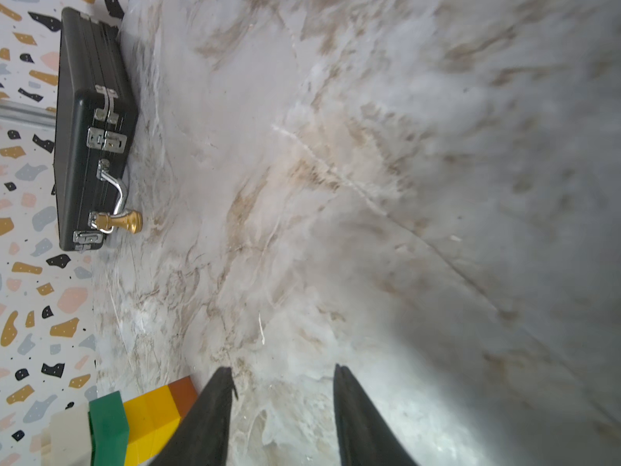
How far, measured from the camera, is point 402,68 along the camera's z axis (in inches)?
4.19

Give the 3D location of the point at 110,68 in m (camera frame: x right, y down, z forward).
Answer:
(-0.265, -0.203, 0.316)

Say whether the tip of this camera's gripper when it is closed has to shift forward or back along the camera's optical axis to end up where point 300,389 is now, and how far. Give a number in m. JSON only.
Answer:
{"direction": "forward", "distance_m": 0.049}

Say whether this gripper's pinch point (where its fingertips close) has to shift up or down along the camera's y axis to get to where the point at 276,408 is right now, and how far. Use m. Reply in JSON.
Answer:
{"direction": "down", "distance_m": 0.049}

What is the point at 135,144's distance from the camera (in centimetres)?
32.6

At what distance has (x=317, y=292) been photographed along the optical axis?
13.6 centimetres

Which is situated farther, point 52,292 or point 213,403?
point 52,292

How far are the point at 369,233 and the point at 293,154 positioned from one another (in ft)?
0.198

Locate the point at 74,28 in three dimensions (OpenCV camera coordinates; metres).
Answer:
(-0.321, -0.259, 0.319)

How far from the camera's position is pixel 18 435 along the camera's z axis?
49.1 cm

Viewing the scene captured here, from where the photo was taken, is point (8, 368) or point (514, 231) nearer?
point (514, 231)

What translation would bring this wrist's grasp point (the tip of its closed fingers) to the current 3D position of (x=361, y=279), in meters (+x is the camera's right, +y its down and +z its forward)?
(0.032, -0.031, 0.025)

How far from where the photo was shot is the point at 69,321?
1.876 ft

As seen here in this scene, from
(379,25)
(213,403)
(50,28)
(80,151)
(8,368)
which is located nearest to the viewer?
(213,403)

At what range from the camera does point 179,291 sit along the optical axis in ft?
0.800

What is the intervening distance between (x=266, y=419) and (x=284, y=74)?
195mm

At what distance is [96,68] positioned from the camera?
0.300m

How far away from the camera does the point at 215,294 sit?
0.201 m

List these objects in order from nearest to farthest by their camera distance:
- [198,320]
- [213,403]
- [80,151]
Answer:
[213,403]
[198,320]
[80,151]

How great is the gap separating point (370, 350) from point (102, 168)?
40.0 centimetres

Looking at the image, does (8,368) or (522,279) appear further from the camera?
(8,368)

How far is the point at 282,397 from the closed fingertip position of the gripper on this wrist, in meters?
0.072

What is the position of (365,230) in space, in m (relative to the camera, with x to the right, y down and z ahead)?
(0.023, -0.001, 0.118)

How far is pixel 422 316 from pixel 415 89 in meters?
0.080

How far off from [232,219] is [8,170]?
72.4 cm

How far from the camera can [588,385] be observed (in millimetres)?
78

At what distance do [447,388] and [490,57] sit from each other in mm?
105
